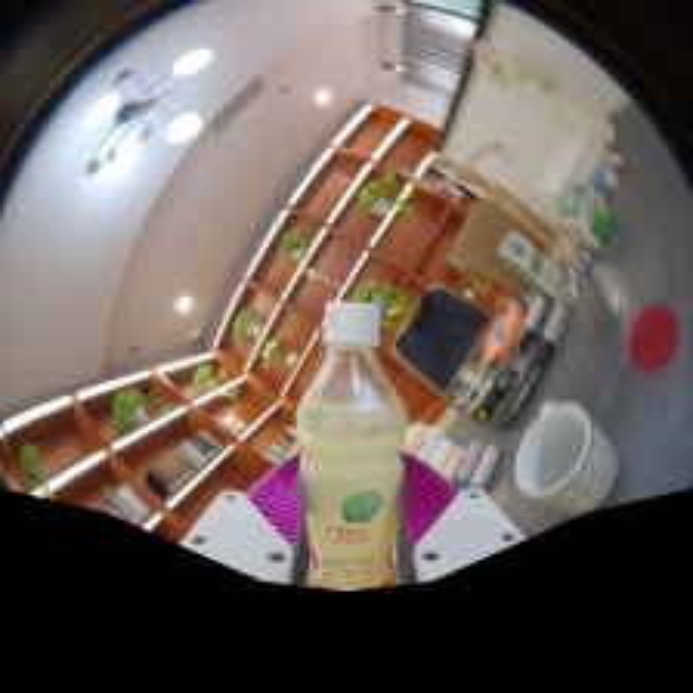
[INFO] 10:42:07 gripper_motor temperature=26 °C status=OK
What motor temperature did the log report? The log reported a gripper motor temperature of 26 °C.
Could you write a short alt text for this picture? A wide-angle view of a gripper in a room with lit wooden shelves and a cluttered grey table.
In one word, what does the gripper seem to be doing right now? Holding
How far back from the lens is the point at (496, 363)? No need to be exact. 0.4 m.
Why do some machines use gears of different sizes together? Gears of different sizes let a machine trade speed for turning force, or the other way around.
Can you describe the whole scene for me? A gripper with purple ribbed fingers holds a clear bottle of pale yellow drink in a tilted fisheye view. Behind it are lit wooden shelves with green plants and books, and a ceiling with bright lamps. On the right, a grey table holds a white cup, a flat red disc and assorted clutter.
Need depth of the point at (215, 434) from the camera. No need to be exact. 1.7 m.
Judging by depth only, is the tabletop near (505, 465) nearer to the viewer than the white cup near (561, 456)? No.
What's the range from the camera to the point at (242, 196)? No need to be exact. 1.8 m.
